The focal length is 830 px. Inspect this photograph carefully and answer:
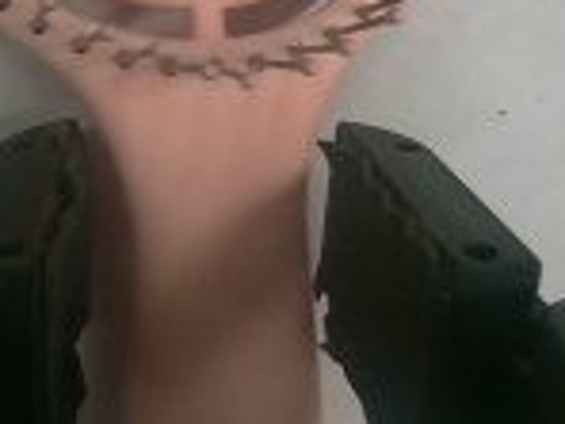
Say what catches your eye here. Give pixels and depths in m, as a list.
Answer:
- handle [208,280]: 0.090 m

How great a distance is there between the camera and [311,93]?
90mm

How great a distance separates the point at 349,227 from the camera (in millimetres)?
90

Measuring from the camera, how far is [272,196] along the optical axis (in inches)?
3.55

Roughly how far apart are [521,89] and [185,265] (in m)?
0.060

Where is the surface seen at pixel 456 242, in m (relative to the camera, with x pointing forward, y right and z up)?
(0.075, 0.014, -0.002)

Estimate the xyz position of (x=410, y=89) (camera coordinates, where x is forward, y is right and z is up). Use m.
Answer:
(0.119, 0.017, 0.017)

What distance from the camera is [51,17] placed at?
8.1cm

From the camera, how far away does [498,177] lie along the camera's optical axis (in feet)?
0.410

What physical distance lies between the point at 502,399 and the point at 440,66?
0.057 meters

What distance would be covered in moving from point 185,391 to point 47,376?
2.2 centimetres

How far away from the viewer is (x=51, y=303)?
0.231 feet

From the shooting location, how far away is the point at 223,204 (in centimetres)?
8.9

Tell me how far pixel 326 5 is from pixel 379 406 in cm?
4.2

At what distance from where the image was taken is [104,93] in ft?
0.277
